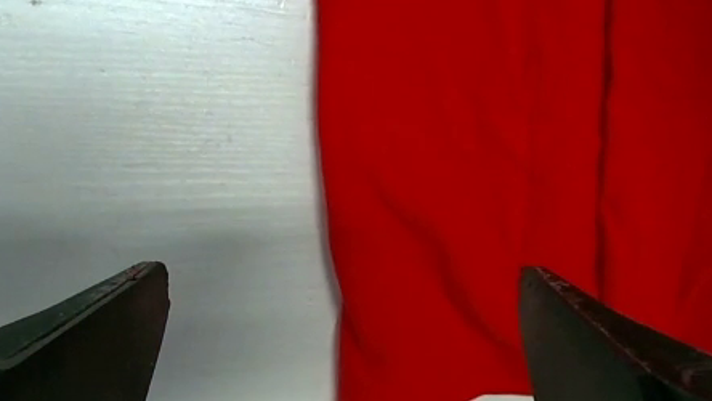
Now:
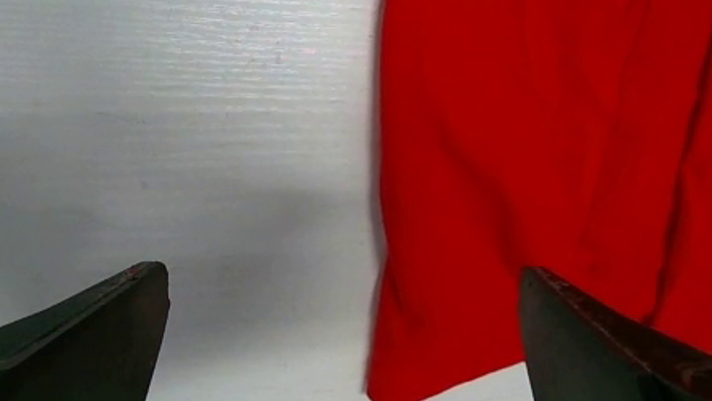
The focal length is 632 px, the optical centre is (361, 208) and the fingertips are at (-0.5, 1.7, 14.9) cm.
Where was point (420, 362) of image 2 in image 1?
out of view
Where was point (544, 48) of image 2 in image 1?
[459, 118]
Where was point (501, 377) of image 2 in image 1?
out of view
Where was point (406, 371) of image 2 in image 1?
out of view
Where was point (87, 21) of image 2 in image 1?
[71, 111]
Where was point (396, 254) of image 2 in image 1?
[351, 301]
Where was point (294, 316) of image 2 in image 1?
[256, 367]
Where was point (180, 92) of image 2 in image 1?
[147, 168]
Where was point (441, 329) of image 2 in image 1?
[398, 369]
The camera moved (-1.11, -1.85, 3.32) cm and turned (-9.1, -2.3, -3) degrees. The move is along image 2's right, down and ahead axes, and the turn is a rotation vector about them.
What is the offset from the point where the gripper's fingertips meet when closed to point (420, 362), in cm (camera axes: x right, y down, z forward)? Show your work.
Match in image 1: out of view, so can't triangulate
Depth by eye ≈ 26.7 cm
Right of the camera = (x - centre x) * depth / focal length = (420 - 361) * 26.7 / 632 = 2.5 cm
Down from the camera = (y - centre y) * depth / focal length = (362 - 208) * 26.7 / 632 = 6.5 cm
From the fingertips = (right, down, depth) - fingertips = (2.5, 6.5, 26.7) - (-0.5, 1.7, 14.9) = (3.0, 4.8, 11.8) cm
If I closed now, would that point be between the fingertips? no
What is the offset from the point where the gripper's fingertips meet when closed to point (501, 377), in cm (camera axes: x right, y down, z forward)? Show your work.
Match in image 1: out of view, so can't triangulate
Depth by eye ≈ 30.2 cm
Right of the camera = (x - centre x) * depth / focal length = (501 - 361) * 30.2 / 632 = 6.7 cm
Down from the camera = (y - centre y) * depth / focal length = (377 - 208) * 30.2 / 632 = 8.1 cm
From the fingertips = (right, down, depth) - fingertips = (6.7, 8.1, 30.2) - (-0.5, 1.7, 14.9) = (7.2, 6.4, 15.3) cm
If I closed now, would that point be between the fingertips? no
